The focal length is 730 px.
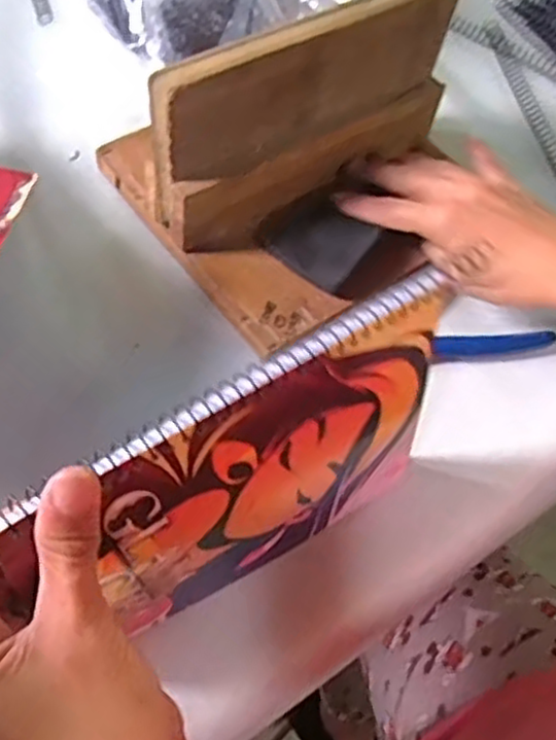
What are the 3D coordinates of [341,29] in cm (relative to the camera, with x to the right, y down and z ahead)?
(3.4, -19.4, 41.0)

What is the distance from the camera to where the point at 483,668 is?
516 mm

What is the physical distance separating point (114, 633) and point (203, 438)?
70mm

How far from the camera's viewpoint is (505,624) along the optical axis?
536mm

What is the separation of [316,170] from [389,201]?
5.3 cm

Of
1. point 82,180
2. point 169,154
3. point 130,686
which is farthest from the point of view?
point 82,180

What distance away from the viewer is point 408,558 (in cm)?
40.8

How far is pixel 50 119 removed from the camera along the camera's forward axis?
52.1 centimetres

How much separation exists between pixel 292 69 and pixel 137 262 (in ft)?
0.497

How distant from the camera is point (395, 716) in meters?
0.534

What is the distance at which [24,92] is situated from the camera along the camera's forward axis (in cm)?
53.3

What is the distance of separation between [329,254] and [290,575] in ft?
0.634

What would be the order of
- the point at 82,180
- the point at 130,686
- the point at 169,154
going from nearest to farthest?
the point at 130,686 → the point at 169,154 → the point at 82,180

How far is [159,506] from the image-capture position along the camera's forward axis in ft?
0.880

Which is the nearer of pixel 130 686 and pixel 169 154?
pixel 130 686

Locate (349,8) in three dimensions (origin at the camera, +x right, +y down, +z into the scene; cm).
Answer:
(4.1, -21.4, 42.7)

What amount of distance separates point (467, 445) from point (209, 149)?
8.88 inches

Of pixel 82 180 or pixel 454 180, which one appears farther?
pixel 82 180

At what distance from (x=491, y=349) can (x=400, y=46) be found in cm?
19.4

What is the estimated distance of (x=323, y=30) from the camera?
0.414 metres

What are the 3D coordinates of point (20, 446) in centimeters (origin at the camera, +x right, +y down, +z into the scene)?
(-14.5, 4.2, 39.8)

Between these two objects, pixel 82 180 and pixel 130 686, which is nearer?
pixel 130 686

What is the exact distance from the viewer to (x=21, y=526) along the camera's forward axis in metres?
0.229
